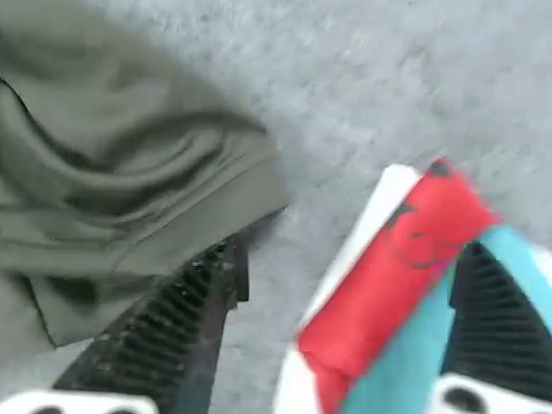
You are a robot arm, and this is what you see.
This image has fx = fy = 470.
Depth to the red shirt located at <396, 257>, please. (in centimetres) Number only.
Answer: 20.0
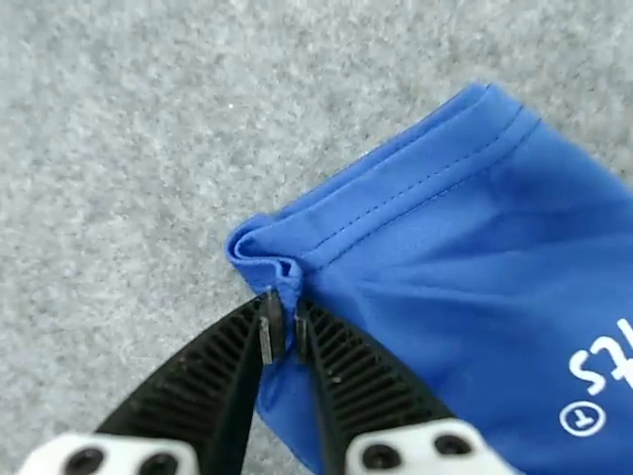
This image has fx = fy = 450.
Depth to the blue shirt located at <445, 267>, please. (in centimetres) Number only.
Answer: 13.0
